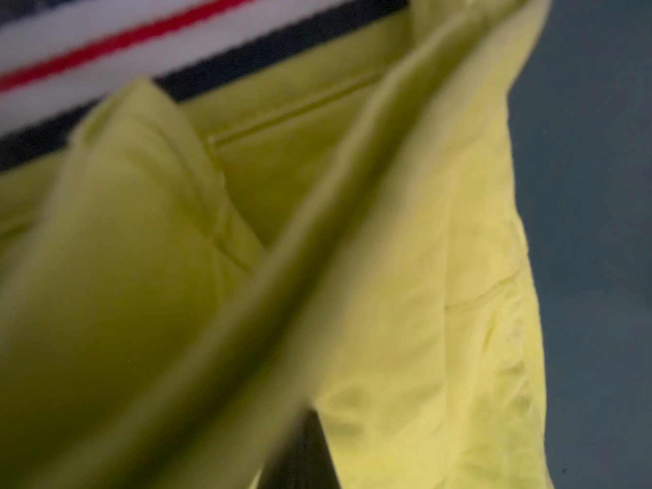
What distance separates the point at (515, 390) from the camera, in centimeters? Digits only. 15.8
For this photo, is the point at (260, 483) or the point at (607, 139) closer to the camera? point at (260, 483)
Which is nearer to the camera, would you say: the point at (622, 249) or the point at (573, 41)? point at (573, 41)
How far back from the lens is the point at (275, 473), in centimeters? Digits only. 6.8
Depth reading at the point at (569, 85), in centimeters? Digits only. 14.5
